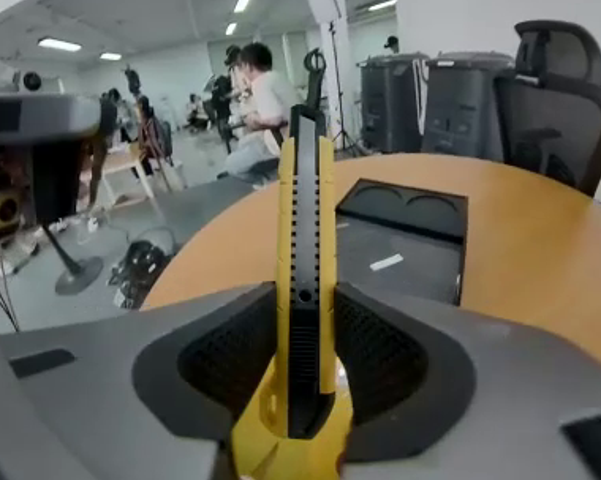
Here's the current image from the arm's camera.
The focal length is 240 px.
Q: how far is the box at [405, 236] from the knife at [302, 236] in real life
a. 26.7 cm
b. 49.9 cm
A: a. 26.7 cm
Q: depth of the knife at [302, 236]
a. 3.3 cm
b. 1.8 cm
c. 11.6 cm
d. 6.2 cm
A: c. 11.6 cm
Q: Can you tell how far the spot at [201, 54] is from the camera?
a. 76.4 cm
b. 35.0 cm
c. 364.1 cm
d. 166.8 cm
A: c. 364.1 cm
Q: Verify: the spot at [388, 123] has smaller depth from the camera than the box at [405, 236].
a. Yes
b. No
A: b. No
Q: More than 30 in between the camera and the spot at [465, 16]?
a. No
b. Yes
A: b. Yes
